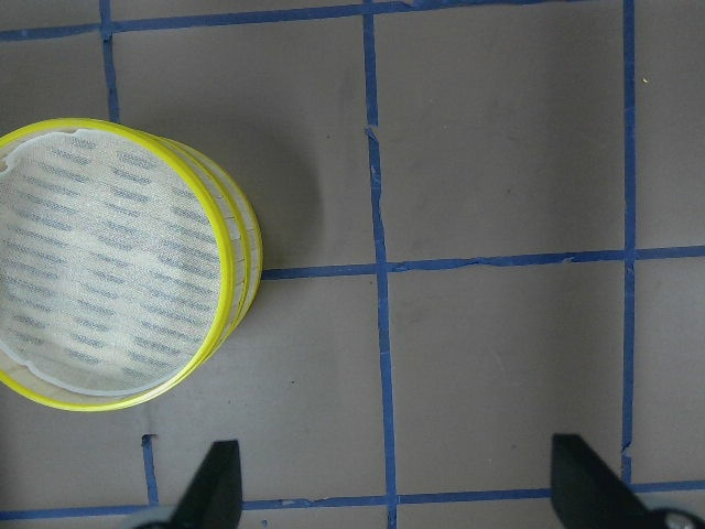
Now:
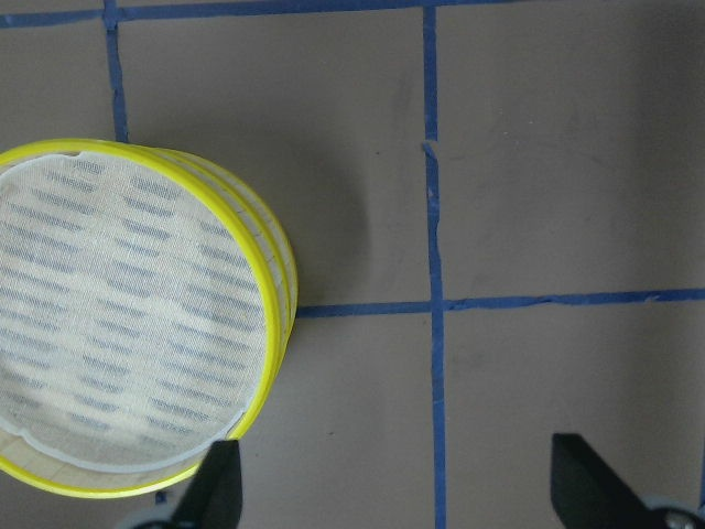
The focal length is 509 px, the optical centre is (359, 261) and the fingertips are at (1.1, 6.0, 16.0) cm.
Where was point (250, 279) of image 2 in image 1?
[212, 233]
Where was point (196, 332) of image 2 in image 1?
[169, 279]
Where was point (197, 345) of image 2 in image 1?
[170, 290]
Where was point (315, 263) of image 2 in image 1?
[277, 233]
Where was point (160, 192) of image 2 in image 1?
[140, 163]
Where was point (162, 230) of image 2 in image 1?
[142, 195]
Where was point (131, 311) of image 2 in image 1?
[116, 262]
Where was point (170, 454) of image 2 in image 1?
[147, 382]
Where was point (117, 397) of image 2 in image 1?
[105, 335]
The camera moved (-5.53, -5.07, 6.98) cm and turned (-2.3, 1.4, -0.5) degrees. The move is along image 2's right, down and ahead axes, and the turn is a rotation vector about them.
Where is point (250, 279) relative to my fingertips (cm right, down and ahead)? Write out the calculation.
Match in image 1: (212, 233)
Lens distortion: small
Without the rotation = (212, 233) rotated by (2.3, -1.4, 0.5) degrees = (198, 211)
Disparity in y = 211 - 279 = -68 px
Pixels from centre = 211 - 261 = -50 px
Depth = (focal length * move down - pixels from centre * move ahead) / disparity = (509 * (-5.07) - (-50) * 6.98) / (-68) = (-2580.63 - (-349)) / (-68) = -2231.63 / (-68) = 32.8 cm
Right of the camera = (x - centre x) * depth / focal length = (250 - 359) * 32.8 / 509 = -7.0 cm
Down from the camera = (y - centre y) * depth / focal length = (279 - 261) * 32.8 / 509 = 1.2 cm
From the fingertips = (right, down, depth) - fingertips = (-7.0, 1.2, 32.8) - (1.1, 6.0, 16.0) = (-8.1, -4.8, 16.8) cm
Between the fingers? no
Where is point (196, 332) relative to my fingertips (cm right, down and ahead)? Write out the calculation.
Match in image 1: (169, 279)
Lens distortion: small
Without the rotation = (169, 279) rotated by (2.3, -1.4, 0.5) degrees = (155, 257)
Disparity in y = 257 - 332 = -75 px
Pixels from centre = 257 - 261 = -4 px
Depth = (focal length * move down - pixels from centre * move ahead) / disparity = (509 * (-5.07) - (-4) * 6.98) / (-75) = (-2580.63 - (-27.92)) / (-75) = -2552.71 / (-75) = 34.0 cm
Right of the camera = (x - centre x) * depth / focal length = (196 - 359) * 34.0 / 509 = -10.9 cm
Down from the camera = (y - centre y) * depth / focal length = (332 - 261) * 34.0 / 509 = 4.7 cm
From the fingertips = (right, down, depth) - fingertips = (-10.9, 4.7, 34.0) - (1.1, 6.0, 16.0) = (-12.0, -1.3, 18.0) cm
Between the fingers? no
